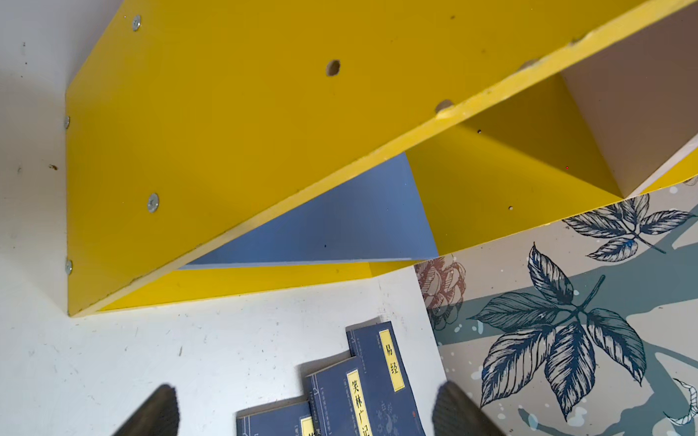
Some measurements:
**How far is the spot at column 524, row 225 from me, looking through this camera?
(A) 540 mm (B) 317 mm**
(A) 540 mm

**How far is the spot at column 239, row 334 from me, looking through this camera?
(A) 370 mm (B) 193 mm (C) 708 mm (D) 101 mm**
(A) 370 mm

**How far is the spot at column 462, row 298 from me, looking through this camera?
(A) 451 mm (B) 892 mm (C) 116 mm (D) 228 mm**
(B) 892 mm

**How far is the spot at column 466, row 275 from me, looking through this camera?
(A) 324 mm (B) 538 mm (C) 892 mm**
(C) 892 mm

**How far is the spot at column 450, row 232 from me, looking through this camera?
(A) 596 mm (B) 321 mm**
(A) 596 mm

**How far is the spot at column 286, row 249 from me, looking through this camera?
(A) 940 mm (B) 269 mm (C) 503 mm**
(B) 269 mm

